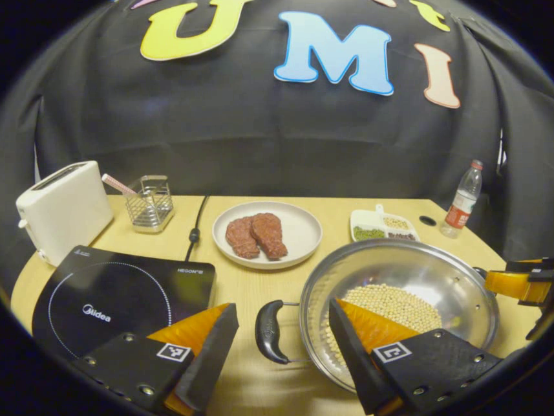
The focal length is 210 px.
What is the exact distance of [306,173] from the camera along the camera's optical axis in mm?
620

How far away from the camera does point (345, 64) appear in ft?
1.479

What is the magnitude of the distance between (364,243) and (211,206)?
16.61 inches

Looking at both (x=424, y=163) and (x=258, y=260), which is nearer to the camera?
(x=258, y=260)

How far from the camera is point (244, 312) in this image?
0.843ft

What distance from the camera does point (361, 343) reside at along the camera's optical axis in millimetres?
80

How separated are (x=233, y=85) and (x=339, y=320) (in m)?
0.604

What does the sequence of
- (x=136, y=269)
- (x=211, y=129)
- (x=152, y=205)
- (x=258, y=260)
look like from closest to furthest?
(x=136, y=269), (x=258, y=260), (x=152, y=205), (x=211, y=129)

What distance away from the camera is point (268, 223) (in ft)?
1.433

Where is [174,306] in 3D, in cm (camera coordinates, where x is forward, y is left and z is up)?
(19.2, 11.9, -12.9)

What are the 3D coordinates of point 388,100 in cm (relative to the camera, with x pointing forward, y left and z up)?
(50.9, -35.4, 39.1)

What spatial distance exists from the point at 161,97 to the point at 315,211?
57.9cm

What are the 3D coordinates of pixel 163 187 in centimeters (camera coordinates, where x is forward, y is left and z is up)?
(46.3, 28.7, 5.6)

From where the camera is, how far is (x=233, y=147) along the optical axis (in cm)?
55.9

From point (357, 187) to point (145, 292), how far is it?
65.4 cm

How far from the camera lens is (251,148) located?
1.859 feet

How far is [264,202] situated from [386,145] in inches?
17.65

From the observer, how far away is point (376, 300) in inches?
9.45

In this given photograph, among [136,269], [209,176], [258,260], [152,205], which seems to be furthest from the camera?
[209,176]

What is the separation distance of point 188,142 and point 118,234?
344 millimetres

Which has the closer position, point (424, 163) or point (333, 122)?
point (333, 122)

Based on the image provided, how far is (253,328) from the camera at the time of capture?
0.754 feet

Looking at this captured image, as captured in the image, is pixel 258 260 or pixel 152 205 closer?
pixel 258 260
